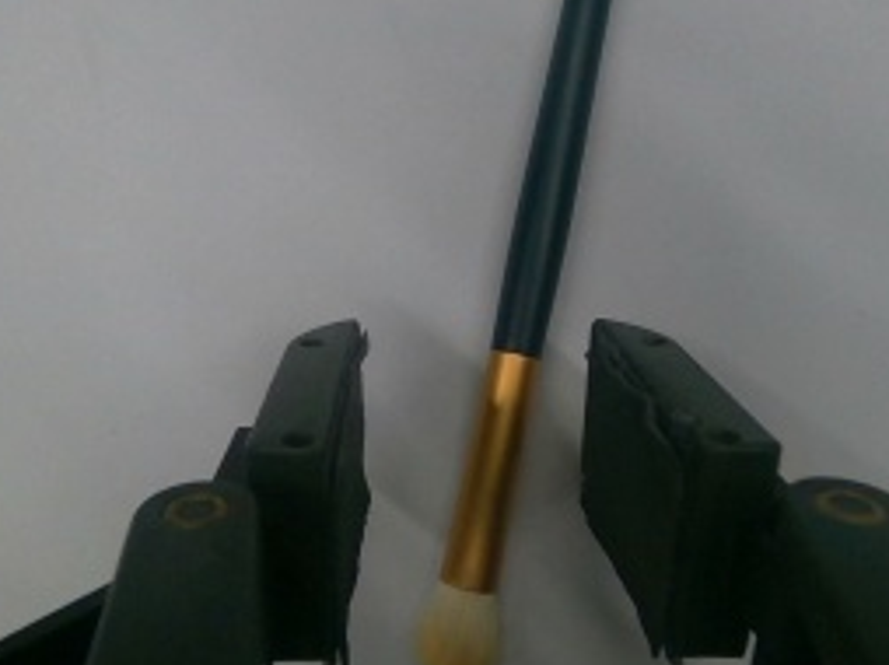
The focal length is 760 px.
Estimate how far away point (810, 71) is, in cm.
11.7
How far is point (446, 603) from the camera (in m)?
0.111
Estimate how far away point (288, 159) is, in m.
0.122
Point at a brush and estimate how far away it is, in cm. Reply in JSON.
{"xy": [456, 624], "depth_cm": 11.1}
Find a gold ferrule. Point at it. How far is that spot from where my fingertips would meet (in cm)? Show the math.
Where the fingertips would meet: at (468, 377), depth ≈ 11.2 cm
Gold ferrule: at (477, 526), depth ≈ 11.0 cm
Ahead = object depth - fingertip depth = 11.0 - 11.2 = -0.2 cm
Right of the fingertips ≈ 0.1 cm
Down from the fingertips ≈ 2.2 cm
Straight-line distance = √(ahead² + right² + down²) = √((-0.2)² + 0.1² + 2.2²) = 2.2 cm
